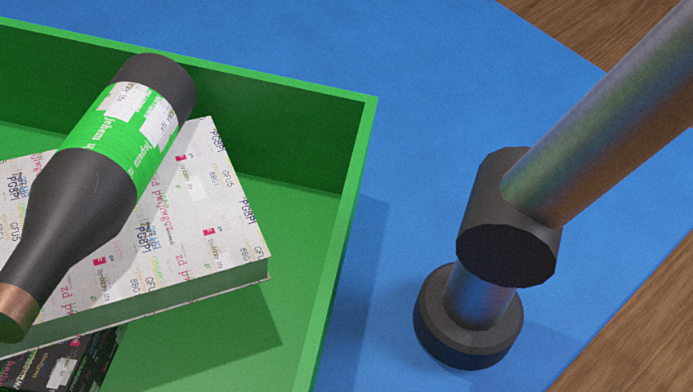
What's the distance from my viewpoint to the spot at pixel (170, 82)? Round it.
52 cm

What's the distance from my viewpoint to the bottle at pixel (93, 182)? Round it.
43 cm

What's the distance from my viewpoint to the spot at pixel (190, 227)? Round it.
50 cm

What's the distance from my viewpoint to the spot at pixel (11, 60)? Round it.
59 cm

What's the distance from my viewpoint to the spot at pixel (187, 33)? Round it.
76 cm

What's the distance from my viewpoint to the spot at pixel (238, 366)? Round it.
53 cm

